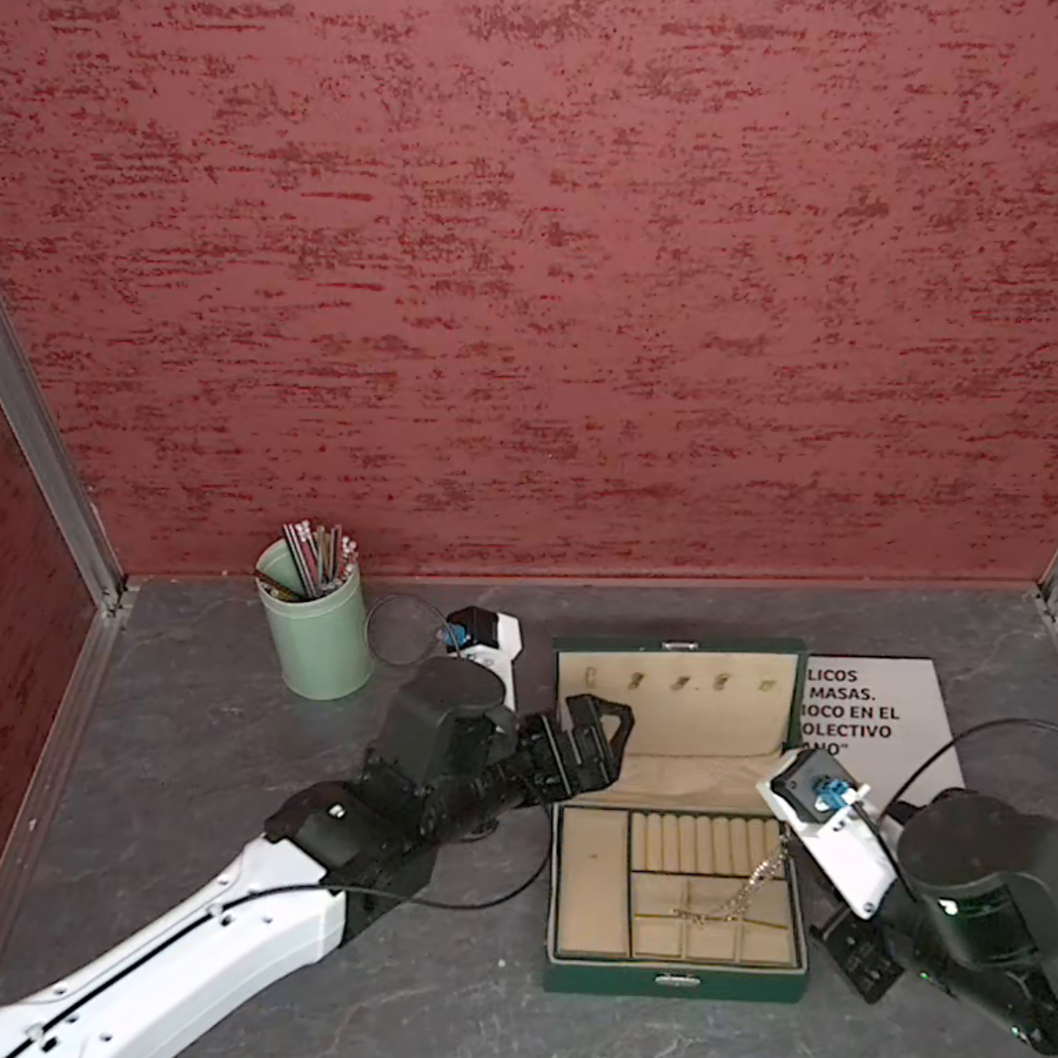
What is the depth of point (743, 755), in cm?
95.5
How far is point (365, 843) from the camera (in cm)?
56.5
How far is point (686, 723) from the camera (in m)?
0.926
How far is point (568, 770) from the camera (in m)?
0.688
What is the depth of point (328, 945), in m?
0.553
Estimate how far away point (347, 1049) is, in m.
0.877
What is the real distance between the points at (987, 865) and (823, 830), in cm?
10.0
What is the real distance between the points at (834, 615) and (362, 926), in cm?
80.9
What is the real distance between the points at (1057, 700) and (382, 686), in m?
0.770
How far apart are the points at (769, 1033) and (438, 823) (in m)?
0.439
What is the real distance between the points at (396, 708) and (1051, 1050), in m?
0.376
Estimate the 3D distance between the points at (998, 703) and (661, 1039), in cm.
56.3
